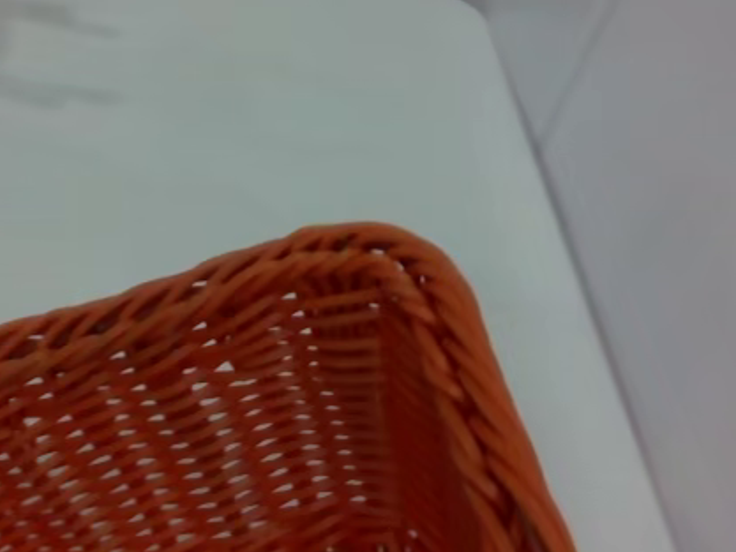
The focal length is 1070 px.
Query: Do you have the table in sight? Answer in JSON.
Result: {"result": true}
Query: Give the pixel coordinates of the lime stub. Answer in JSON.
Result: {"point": null}
